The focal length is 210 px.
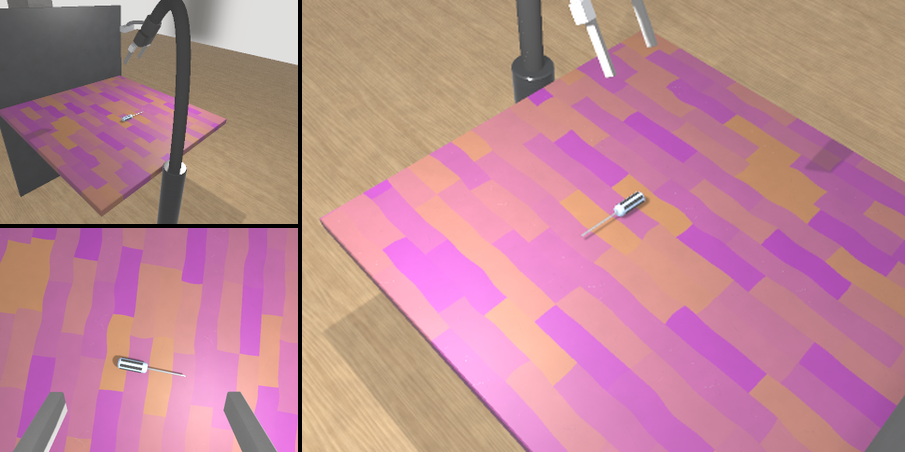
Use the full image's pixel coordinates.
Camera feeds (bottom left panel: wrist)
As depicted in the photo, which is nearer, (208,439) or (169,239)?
(208,439)

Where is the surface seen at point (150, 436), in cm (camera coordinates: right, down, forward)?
(0.2, 19.2, 41.3)

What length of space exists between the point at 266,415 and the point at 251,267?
0.326m

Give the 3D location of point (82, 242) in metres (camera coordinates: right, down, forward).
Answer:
(-0.143, -0.208, 0.445)

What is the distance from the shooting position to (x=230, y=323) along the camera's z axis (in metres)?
0.453

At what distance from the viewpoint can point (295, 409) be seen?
44.3 cm

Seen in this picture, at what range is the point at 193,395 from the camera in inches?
16.87

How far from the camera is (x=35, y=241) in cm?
43.7

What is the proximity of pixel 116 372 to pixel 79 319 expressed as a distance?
0.435 ft

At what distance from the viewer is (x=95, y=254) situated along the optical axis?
0.445m

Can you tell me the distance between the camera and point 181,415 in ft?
1.385

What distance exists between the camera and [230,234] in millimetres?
476

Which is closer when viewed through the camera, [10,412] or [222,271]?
[10,412]

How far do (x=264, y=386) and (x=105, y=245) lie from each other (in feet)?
1.502

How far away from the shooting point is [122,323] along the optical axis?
0.433m

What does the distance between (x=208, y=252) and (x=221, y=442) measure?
1.340ft

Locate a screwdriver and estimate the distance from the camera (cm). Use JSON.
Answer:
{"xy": [138, 366], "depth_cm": 40.4}
